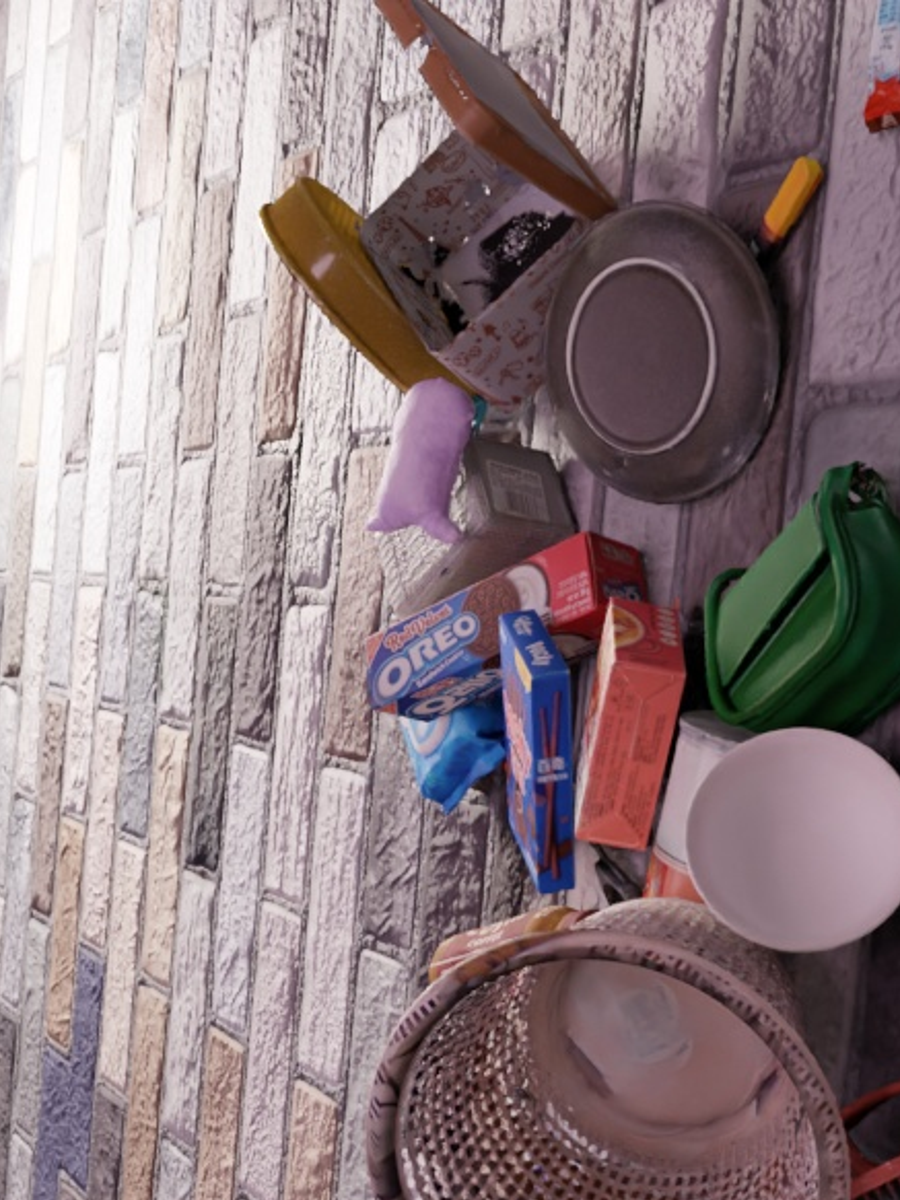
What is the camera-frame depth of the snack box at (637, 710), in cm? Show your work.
Edges: (653, 604), (608, 848)
Real span across the line of sight ≈ 14.4 cm
Span in the image = √((653 − 608)² + (848 − 604)²) = 248 px
Focal length ≈ 1890 px
Depth = focal length × real span ÷ span in the image = 1890 × 14.4 ÷ 248 = 109.7 cm
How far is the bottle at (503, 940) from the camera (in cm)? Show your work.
Edges: (428, 963), (592, 912)
Real span across the line of sight ≈ 11.2 cm
Span in the image = √((592 − 428)² + (963 − 912)²) = 172 px
Depth = focal length × real span ÷ span in the image = 1890 × 11.2 ÷ 172 = 123.1 cm
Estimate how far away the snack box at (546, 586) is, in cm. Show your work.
Edges: (365, 697), (642, 557)
Real span across the line of sight ≈ 20.2 cm
Span in the image = √((642 − 365)² + (697 − 557)²) = 310 px
Depth = focal length × real span ÷ span in the image = 1890 × 20.2 ÷ 310 = 123.2 cm
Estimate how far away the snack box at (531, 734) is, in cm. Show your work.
Edges: (532, 610), (545, 894)
Real span across the line of sight ≈ 17.5 cm
Span in the image = √((545 − 532)² + (894 − 610)²) = 284 px
Depth = focal length × real span ÷ span in the image = 1890 × 17.5 ÷ 284 = 116.5 cm
